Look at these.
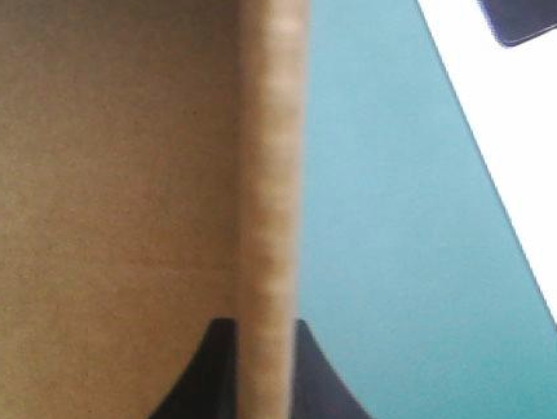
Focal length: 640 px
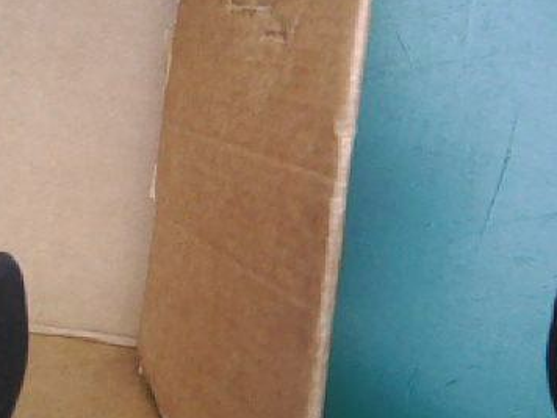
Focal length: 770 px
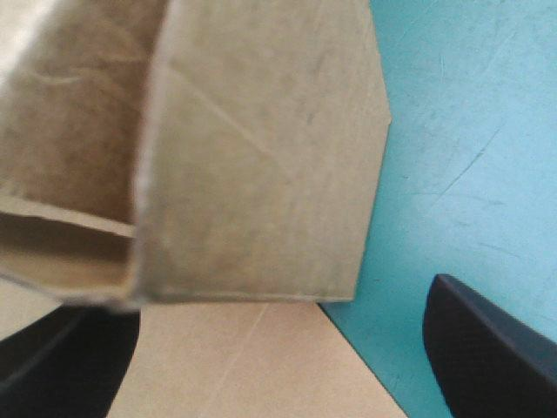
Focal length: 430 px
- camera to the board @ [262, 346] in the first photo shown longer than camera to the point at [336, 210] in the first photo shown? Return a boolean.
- False
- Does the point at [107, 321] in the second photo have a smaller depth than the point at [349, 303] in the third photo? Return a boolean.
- False
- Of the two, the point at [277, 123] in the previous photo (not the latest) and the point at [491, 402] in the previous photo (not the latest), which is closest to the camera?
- The point at [277, 123] in the previous photo (not the latest).
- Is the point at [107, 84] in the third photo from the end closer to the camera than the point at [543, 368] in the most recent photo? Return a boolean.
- False
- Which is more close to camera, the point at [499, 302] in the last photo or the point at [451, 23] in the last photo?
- The point at [499, 302] in the last photo.
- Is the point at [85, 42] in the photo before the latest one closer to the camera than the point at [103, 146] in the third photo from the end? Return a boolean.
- False
